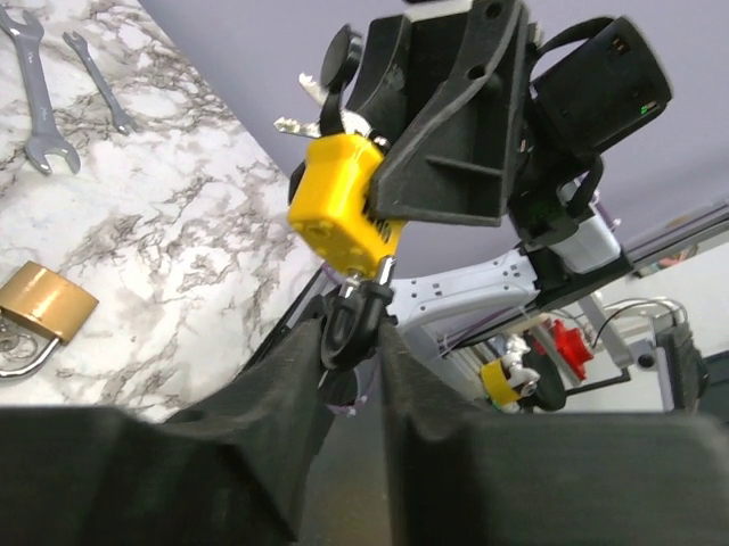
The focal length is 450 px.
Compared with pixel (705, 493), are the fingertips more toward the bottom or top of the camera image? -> top
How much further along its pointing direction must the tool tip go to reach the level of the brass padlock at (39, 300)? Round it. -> 14 cm
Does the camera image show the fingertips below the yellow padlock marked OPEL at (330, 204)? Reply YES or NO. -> YES
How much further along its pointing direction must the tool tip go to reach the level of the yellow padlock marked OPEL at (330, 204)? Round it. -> 3 cm
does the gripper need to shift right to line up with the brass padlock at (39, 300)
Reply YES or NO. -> NO
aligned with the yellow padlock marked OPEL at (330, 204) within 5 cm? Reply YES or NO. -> YES
